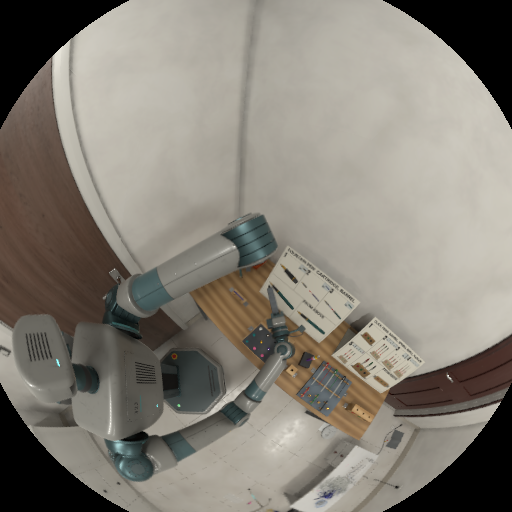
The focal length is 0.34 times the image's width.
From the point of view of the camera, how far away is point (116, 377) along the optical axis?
0.22 meters

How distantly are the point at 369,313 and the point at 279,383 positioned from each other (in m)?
0.54

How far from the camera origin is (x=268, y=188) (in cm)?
76.9

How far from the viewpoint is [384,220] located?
1.491 feet

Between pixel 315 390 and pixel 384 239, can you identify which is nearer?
pixel 384 239

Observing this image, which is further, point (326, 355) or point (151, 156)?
point (326, 355)

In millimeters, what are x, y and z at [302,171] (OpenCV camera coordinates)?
(179, -326, 592)

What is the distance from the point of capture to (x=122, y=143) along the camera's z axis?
0.35 meters

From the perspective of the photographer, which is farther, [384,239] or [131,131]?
[384,239]

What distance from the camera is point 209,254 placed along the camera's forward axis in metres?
0.33

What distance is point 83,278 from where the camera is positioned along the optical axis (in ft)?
1.54

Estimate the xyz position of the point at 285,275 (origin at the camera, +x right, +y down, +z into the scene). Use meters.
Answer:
(0.141, 0.093, 0.811)

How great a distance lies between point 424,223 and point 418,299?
1.047 ft

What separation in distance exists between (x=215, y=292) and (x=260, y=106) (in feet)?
3.02

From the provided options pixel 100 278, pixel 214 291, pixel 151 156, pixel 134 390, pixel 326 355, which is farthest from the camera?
pixel 214 291

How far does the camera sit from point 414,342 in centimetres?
51.6

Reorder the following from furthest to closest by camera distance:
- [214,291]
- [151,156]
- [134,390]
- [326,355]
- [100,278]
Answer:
[214,291]
[326,355]
[100,278]
[151,156]
[134,390]

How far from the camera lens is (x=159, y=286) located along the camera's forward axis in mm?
334

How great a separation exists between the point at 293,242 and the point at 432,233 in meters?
0.63

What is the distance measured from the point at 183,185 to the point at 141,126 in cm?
32.2

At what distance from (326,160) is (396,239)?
365 mm

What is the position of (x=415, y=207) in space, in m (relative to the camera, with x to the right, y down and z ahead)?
(0.484, -0.147, 0.347)

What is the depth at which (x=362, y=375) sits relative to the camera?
60.7 centimetres
